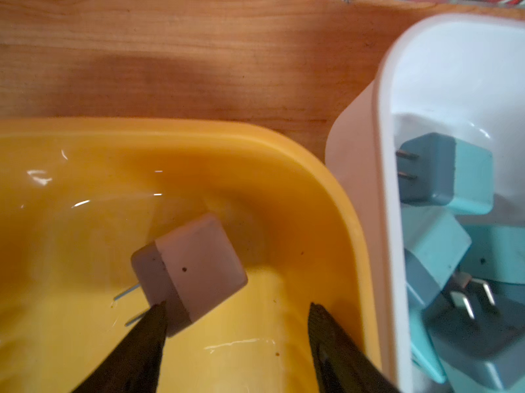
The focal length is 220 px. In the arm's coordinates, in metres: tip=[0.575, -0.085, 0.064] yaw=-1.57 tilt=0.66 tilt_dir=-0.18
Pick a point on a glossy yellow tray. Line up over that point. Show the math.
Glossy yellow tray: at (44, 198)
Going straight down, the gripper lands at: (226, 294)
Gap right in the image: about -0.091 m
Gap up in the image: about 0.048 m
Image right, in the arm's axes = (cos(yaw), sin(yaw)) = (cos(-1.57), sin(-1.57)) = (0.001, -1.000)
Image up, in the arm's axes = (-sin(yaw), cos(yaw)) = (1.000, 0.001)
Move = gap right * image right + gap up * image up = -0.091 * (0.001, -1.000) + 0.048 * (1.000, 0.001) = (0.048, 0.091) m
Goal = tip + move = (0.575, -0.085) + (0.048, 0.091) = (0.623, 0.006) m
Length of the move = sqrt(0.048^2 + 0.091^2) = 0.103 m
Already lined up (within 0.02 m)? 0.103 >= 0.02, so no
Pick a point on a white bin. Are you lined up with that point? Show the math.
White bin: at (459, 82)
Going straight down, the gripper lands at: (226, 294)
Gap right in the image: about 0.138 m
Gap up in the image: about 0.116 m
Image right, in the arm's axes = (cos(yaw), sin(yaw)) = (cos(-1.57), sin(-1.57)) = (0.001, -1.000)
Image up, in the arm's axes = (-sin(yaw), cos(yaw)) = (1.000, 0.001)
Move = gap right * image right + gap up * image up = 0.138 * (0.001, -1.000) + 0.116 * (1.000, 0.001) = (0.116, -0.138) m
Goal = tip + move = (0.575, -0.085) + (0.116, -0.138) = (0.691, -0.223) m
Length of the move = sqrt(0.116^2 + (-0.138)^2) = 0.180 m
Lined up (within 0.02 m)? 0.180 >= 0.02, so no
